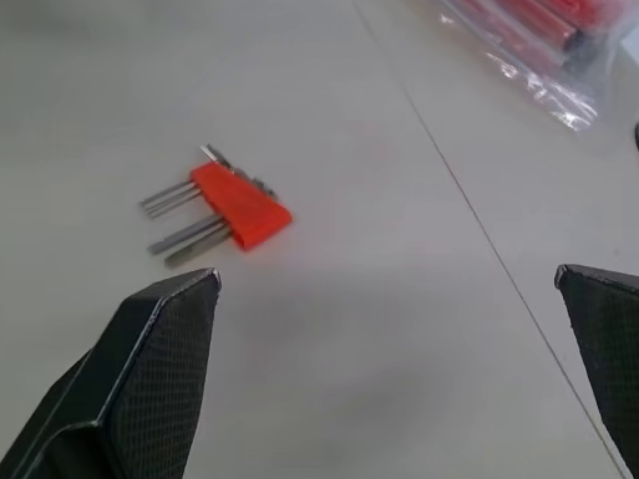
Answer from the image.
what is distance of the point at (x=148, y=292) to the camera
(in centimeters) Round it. 8 cm
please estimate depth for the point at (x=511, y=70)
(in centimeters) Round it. 45 cm
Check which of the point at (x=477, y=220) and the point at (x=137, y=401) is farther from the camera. the point at (x=477, y=220)
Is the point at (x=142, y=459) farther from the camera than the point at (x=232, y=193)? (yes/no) no
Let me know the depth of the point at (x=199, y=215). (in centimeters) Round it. 24 cm
